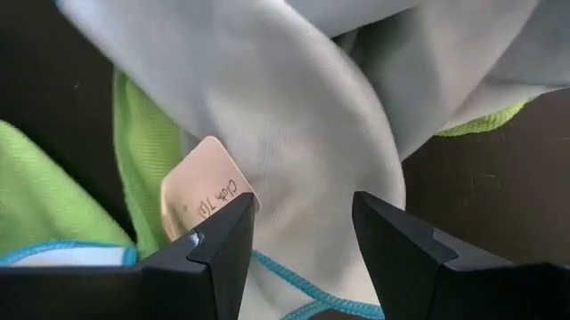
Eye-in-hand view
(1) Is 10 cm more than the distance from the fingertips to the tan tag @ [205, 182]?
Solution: yes
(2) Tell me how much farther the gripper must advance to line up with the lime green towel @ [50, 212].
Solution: 0.037 m
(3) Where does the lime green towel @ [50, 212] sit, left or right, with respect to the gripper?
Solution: left
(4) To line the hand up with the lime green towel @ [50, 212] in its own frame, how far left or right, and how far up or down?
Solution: 0.135 m to the left, 0.024 m down
